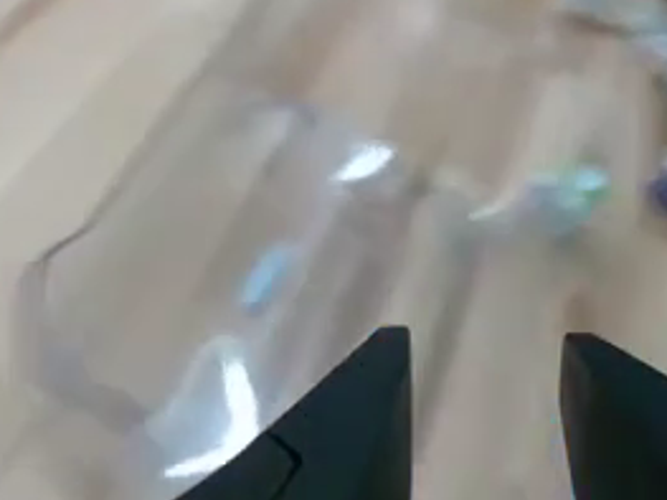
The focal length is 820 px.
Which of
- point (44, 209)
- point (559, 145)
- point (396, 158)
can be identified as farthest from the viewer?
point (559, 145)

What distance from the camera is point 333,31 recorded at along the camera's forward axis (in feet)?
1.665

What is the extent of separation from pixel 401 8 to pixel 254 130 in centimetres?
16.6

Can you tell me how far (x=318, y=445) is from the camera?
0.242ft

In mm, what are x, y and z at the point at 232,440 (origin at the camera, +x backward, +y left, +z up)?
(-355, 42, -80)

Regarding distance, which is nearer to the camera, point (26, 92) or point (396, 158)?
point (26, 92)

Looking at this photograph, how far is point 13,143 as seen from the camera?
38.7 cm

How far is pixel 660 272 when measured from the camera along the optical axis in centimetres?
50.7

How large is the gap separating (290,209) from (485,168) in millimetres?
137

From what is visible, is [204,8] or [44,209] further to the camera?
[204,8]

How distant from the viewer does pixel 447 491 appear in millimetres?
378

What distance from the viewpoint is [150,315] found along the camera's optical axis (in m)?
0.369

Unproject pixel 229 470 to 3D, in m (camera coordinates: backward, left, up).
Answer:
(-0.070, 0.008, -0.018)

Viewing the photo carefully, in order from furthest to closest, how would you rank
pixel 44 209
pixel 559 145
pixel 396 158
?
pixel 559 145
pixel 396 158
pixel 44 209

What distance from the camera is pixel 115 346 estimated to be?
0.356 meters

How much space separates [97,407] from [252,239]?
0.110m

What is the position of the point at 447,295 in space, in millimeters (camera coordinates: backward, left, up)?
(-436, -62, -24)

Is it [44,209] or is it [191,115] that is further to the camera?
[191,115]

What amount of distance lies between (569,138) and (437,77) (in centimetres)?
10.1

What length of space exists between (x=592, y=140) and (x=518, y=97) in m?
0.060

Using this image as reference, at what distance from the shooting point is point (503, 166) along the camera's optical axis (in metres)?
0.503

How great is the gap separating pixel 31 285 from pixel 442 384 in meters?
0.193

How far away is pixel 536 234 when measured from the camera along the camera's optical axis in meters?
0.482
